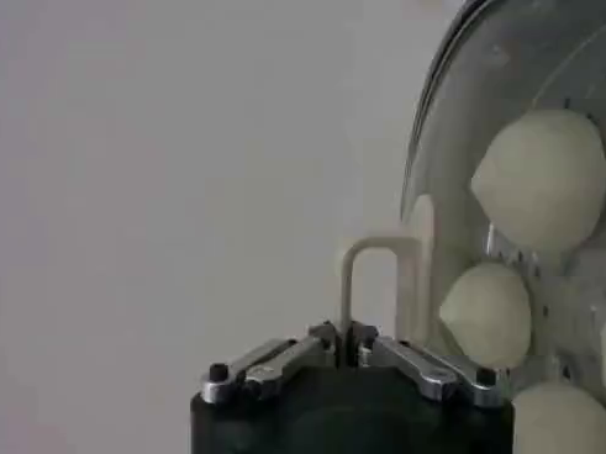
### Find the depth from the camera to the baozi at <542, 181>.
about 20cm

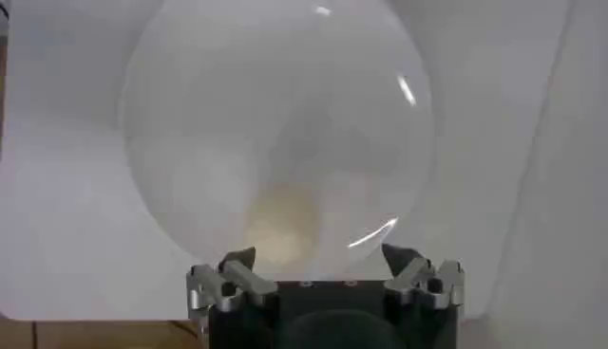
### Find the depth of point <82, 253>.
about 29cm

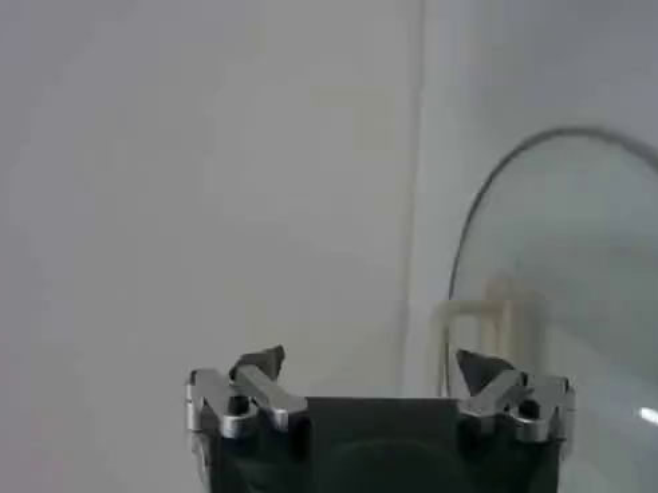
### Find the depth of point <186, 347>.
about 59cm

